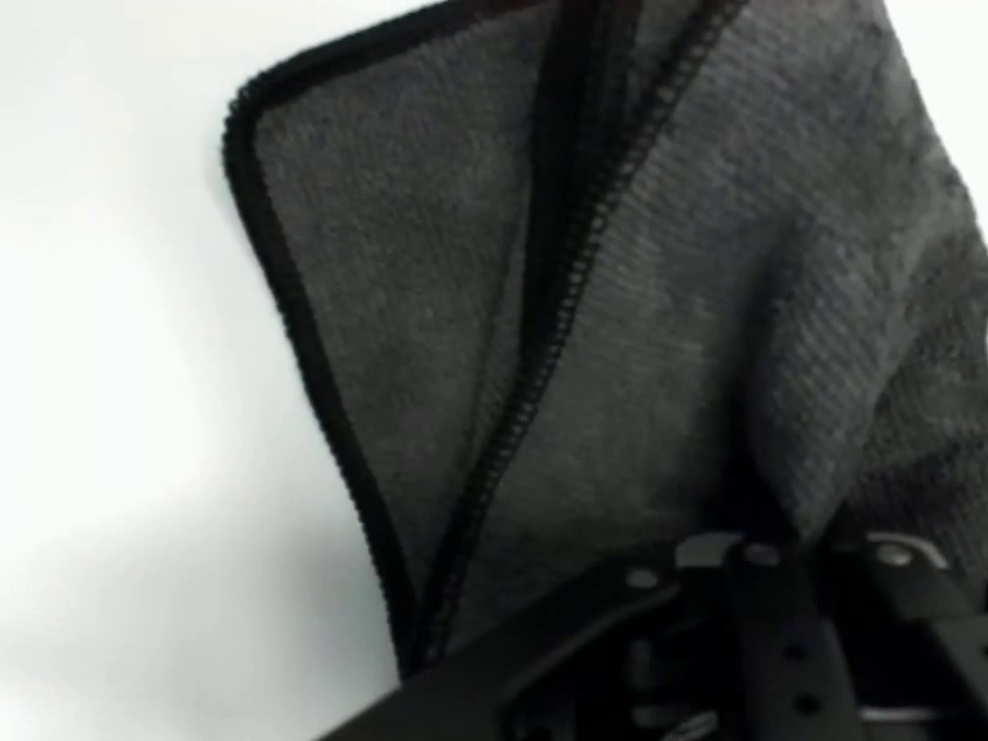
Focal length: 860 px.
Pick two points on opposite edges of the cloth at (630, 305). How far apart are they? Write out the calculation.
Physical span ≈ 12.8 cm
Endpoints: (297, 359), (986, 249)
Apparent span = sqrt((986 - 297)^2 + (359 - 249)^2) = 698 px
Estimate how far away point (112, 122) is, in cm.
16.6
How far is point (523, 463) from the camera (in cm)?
15.2
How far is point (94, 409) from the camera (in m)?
0.172
